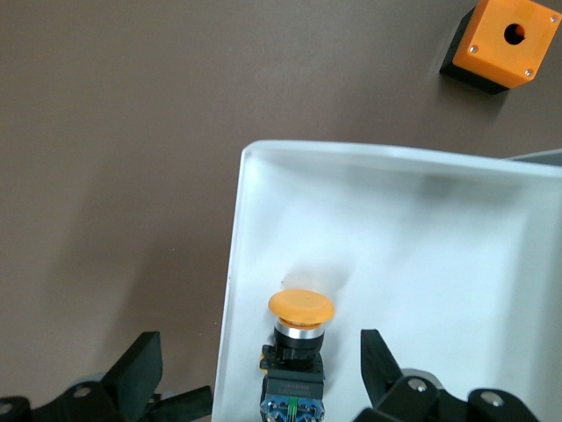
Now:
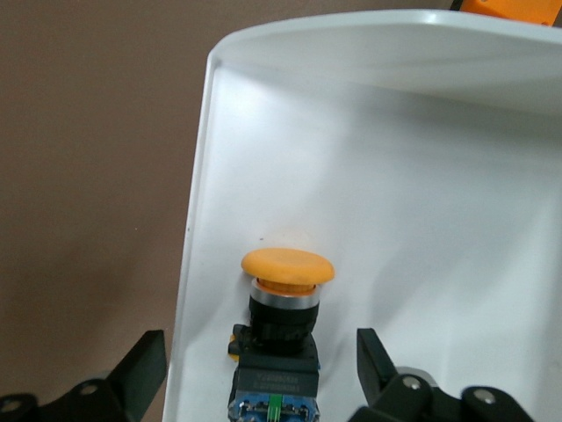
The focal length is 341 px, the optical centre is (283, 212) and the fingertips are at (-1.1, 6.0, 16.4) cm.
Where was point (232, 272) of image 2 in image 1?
[261, 306]
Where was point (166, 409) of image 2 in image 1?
[214, 404]
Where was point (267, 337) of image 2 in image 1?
[287, 358]
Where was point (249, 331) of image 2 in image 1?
[274, 351]
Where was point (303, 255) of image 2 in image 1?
[312, 297]
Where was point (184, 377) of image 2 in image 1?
[227, 382]
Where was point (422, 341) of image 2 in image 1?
[407, 358]
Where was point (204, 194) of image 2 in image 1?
[240, 250]
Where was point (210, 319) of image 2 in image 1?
[245, 341]
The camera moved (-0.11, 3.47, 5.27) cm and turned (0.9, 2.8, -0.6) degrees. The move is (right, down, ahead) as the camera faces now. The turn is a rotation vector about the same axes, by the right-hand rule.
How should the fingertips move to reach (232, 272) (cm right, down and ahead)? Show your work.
Same point in image 1: (261, 306)
Lens distortion: small
Without the rotation = (261, 306) rotated by (-0.9, -2.8, 0.6) degrees = (243, 312)
Shift in y = 312 - 272 = 40 px
Pixels from centre = 312 - 212 = 100 px
Depth = (focal length * move down - pixels from centre * move ahead) / shift = (341 * 3.47 - 100 * 5.27) / 40 = (1183.27 - 527) / 40 = 656.27 / 40 = 16.4 cm
Right of the camera = (x - centre x) * depth / focal length = (232 - 283) * 16.4 / 341 = -2.5 cm
Down from the camera = (y - centre y) * depth / focal length = (272 - 212) * 16.4 / 341 = 2.9 cm
From the fingertips = (right, down, depth) - fingertips = (-2.5, 2.9, 16.4) - (-1.1, 6.0, 16.4) = (-1.4, -3.1, 0.0) cm
Would the fingertips close on that exact spot? no
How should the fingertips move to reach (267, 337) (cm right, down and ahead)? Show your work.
Same point in image 1: (287, 358)
Lens distortion: small
Without the rotation = (287, 358) rotated by (-0.9, -2.8, 0.6) degrees = (269, 364)
Shift in y = 364 - 337 = 27 px
Pixels from centre = 364 - 212 = 152 px
Depth = (focal length * move down - pixels from centre * move ahead) / shift = (341 * 3.47 - 152 * 5.27) / 27 = (1183.27 - 801.04) / 27 = 382.23 / 27 = 14.2 cm
Right of the camera = (x - centre x) * depth / focal length = (267 - 283) * 14.2 / 341 = -0.7 cm
Down from the camera = (y - centre y) * depth / focal length = (337 - 212) * 14.2 / 341 = 5.2 cm
From the fingertips = (right, down, depth) - fingertips = (-0.7, 5.2, 14.2) - (-1.1, 6.0, 16.4) = (0.4, -0.8, -2.2) cm
Would the fingertips close on that exact spot? maybe
